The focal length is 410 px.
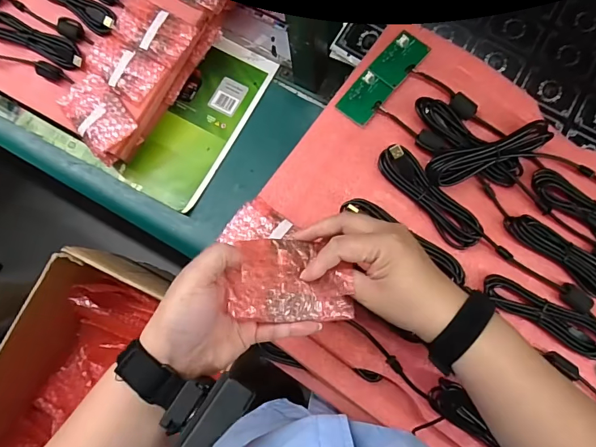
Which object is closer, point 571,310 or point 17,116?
point 571,310

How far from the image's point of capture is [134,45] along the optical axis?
1.974 feet

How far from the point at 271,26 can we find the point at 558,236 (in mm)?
522

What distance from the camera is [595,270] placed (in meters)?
0.444

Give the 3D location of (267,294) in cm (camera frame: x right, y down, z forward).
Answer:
(-2.5, 6.0, 34.9)

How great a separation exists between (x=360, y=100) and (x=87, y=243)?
1.235 metres

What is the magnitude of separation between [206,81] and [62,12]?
21.4 centimetres

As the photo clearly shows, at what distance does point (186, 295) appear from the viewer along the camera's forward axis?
1.017ft

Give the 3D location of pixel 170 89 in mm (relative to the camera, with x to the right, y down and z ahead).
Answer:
(-188, -199, 627)

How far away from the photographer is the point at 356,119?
497 millimetres

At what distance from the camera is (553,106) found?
0.602m

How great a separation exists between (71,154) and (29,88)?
0.103 metres

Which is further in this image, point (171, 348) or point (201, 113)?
point (201, 113)

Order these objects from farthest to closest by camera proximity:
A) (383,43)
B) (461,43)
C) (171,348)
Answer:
(461,43), (383,43), (171,348)

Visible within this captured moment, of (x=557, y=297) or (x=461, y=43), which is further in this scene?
(x=461, y=43)

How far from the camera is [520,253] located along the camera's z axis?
1.506 ft

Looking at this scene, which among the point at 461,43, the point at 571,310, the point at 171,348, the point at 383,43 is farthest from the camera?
the point at 461,43

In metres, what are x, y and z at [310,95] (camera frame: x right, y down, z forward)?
(0.021, -0.207, 0.663)

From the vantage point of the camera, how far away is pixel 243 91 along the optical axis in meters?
0.670

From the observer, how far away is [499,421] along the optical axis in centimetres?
30.0

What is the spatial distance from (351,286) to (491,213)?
0.235m

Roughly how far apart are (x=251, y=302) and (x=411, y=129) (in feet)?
0.924

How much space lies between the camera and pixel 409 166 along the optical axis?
462 mm
